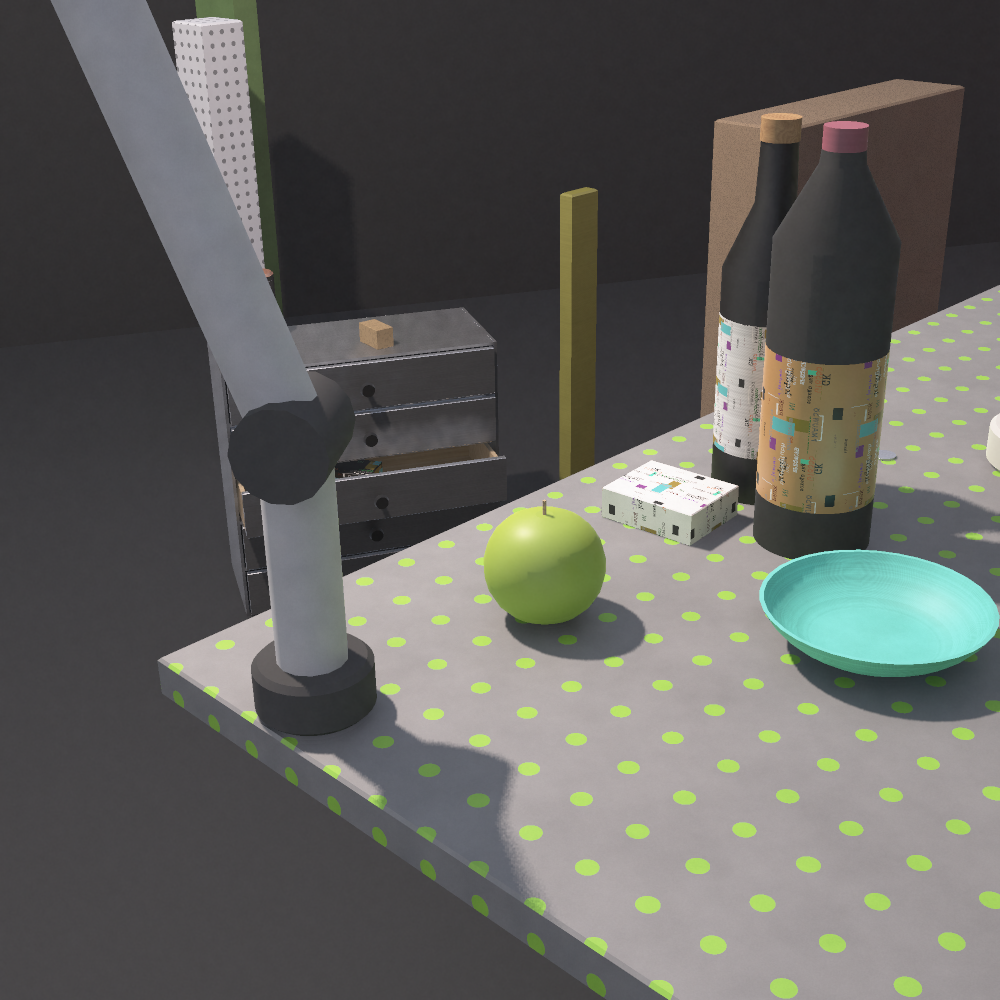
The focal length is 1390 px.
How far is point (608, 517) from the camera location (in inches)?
43.45

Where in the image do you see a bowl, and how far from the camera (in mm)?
[878, 612], 956 mm

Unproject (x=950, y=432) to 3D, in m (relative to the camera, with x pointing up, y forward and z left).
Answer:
(0.061, 1.255, -0.407)

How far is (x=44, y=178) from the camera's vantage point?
4041mm

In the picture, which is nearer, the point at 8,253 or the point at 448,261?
the point at 8,253

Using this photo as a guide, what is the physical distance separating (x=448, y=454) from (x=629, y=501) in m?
1.788

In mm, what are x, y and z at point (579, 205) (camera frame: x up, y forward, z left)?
(593, 2798, -160)

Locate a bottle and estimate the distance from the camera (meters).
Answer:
[826, 356], 0.965 meters

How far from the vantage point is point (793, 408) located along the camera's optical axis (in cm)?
99.1

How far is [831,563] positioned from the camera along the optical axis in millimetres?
977

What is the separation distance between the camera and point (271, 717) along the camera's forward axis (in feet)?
2.754

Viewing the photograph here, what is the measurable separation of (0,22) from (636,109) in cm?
193.6

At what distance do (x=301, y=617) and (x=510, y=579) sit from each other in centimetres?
16.0

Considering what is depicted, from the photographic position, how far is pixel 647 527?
3.546ft

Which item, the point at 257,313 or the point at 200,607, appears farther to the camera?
the point at 200,607

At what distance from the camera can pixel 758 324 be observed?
106.1 centimetres

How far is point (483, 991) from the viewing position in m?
1.801

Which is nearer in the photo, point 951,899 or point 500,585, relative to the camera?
point 951,899

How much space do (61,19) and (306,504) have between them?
28.3 cm
